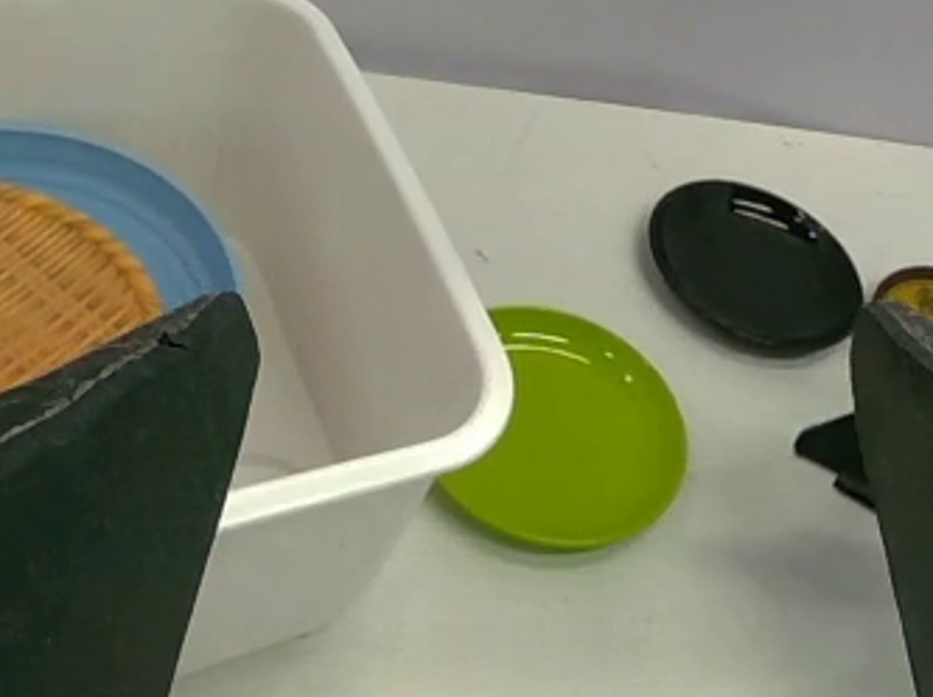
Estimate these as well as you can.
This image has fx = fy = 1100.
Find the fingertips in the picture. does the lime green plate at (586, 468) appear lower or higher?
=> lower
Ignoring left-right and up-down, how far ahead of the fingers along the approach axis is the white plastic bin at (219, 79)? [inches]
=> 11.6
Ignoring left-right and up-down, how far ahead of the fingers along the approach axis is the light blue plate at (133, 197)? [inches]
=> 8.8
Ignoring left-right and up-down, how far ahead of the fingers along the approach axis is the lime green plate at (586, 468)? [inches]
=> 6.7
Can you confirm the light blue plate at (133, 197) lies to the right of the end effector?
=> no
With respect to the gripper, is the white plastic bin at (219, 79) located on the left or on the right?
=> left
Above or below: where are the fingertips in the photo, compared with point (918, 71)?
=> below
